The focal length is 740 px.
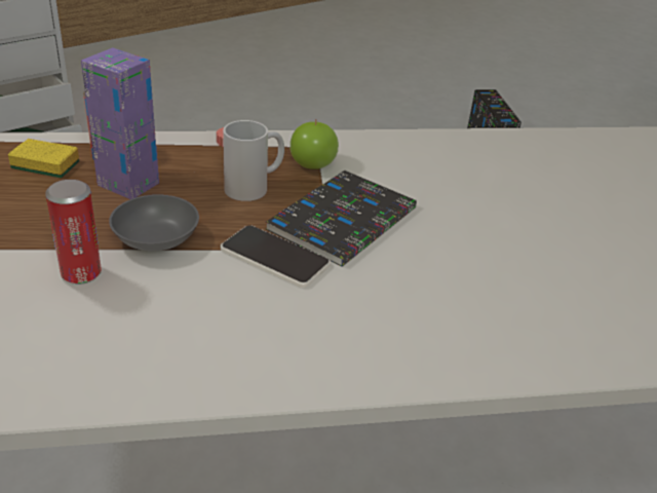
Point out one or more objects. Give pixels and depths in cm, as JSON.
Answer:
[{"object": "sponge", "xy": [44, 157], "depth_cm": 118.2}, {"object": "phone", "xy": [276, 256], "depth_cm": 104.4}, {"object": "can", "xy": [74, 231], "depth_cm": 92.6}, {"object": "bowl", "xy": [154, 222], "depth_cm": 109.7}]

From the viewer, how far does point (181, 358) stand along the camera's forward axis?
88.1 cm

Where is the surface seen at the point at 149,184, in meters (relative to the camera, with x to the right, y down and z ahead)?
(-0.284, -0.098, 1.173)

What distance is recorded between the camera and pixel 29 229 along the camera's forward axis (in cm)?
107.0

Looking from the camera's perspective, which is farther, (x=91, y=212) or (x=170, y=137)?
(x=170, y=137)

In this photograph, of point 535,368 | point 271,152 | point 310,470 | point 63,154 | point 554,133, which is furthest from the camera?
point 310,470

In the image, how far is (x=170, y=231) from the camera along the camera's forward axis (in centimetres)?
108.2

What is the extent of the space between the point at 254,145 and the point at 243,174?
5.1 cm

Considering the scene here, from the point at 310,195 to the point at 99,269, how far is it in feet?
1.148

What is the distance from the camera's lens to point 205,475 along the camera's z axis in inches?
66.66

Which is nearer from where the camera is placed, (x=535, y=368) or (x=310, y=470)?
(x=535, y=368)

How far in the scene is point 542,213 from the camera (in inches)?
47.25

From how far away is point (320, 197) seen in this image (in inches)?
45.91

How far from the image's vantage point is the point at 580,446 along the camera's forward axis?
1835 mm

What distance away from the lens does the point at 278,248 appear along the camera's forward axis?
41.73 inches

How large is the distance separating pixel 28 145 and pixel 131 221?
272mm

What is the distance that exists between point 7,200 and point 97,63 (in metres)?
0.260

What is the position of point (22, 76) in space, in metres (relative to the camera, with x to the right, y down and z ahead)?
(-0.985, -0.546, 2.383)
